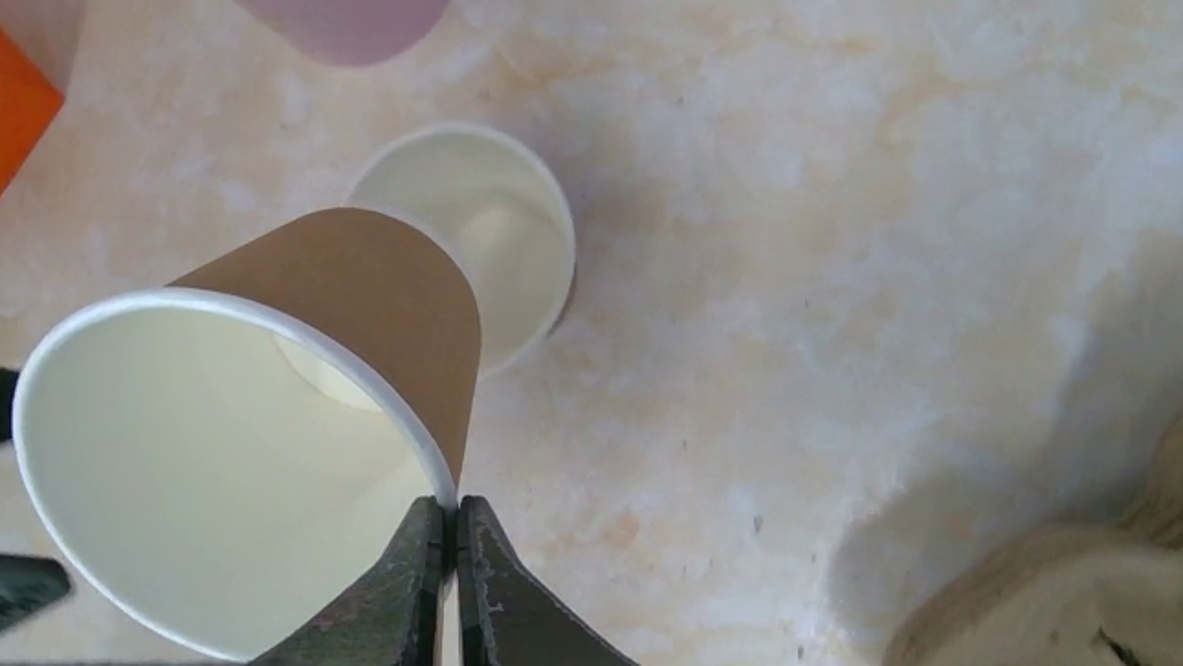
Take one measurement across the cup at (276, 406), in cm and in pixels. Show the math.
Physical size ≈ 10.4 cm
Edge pixels: (65, 555), (463, 276)
Apparent size = sqrt((463 - 65)^2 + (555 - 276)^2) = 486 px
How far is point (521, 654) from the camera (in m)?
0.077
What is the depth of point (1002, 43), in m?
0.299
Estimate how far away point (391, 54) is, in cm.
36.5
